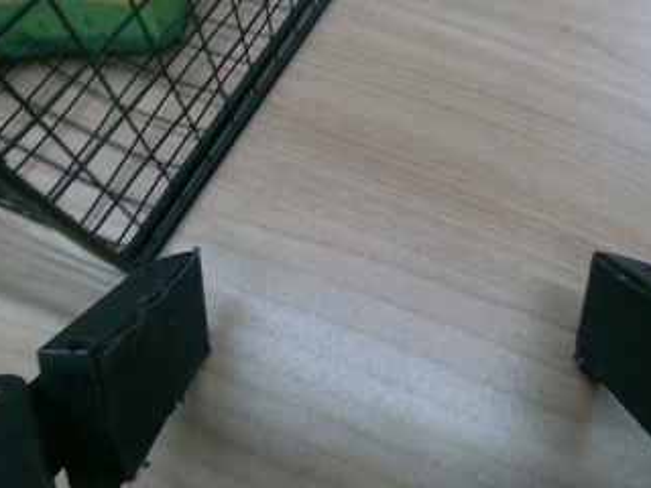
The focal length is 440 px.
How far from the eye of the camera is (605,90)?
126 millimetres

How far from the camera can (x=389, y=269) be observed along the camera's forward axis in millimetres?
107

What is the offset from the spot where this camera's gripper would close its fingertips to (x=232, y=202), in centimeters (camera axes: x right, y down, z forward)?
(-4.1, -1.7, 0.6)

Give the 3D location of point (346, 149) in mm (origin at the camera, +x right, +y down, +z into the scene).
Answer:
(6, -26, 122)

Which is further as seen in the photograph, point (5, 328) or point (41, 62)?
point (41, 62)

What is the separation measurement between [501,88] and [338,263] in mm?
74

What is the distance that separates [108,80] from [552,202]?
133 millimetres

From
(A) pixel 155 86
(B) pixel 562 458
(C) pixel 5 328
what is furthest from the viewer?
(A) pixel 155 86

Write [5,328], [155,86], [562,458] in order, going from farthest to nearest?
1. [155,86]
2. [5,328]
3. [562,458]

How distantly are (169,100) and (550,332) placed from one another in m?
0.120

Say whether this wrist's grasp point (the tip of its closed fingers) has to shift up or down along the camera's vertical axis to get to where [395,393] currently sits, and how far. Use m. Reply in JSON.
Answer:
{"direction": "down", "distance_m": 0.026}

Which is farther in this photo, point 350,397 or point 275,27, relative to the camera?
point 275,27

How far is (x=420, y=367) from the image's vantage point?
0.097 m

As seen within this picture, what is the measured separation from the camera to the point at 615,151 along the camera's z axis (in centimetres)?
11.7

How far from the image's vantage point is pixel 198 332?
84mm

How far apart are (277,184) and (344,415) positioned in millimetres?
61

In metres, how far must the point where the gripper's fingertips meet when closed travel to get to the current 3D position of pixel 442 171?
0.031

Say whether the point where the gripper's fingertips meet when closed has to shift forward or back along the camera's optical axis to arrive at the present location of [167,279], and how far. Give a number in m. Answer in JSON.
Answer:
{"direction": "back", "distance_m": 0.035}

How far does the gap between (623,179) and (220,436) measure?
0.389 ft

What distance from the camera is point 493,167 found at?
11.7 centimetres

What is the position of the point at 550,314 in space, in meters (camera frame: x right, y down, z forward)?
(0.052, 0.016, 0.100)

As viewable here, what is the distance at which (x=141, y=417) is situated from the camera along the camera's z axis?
6.5cm

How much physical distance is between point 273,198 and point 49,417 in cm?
7.2

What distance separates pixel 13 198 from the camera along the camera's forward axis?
7.6cm

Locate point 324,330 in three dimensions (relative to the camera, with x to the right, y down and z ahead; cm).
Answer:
(0.0, 2.0, 10.2)

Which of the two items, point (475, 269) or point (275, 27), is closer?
point (475, 269)

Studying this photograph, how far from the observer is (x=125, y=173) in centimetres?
12.3
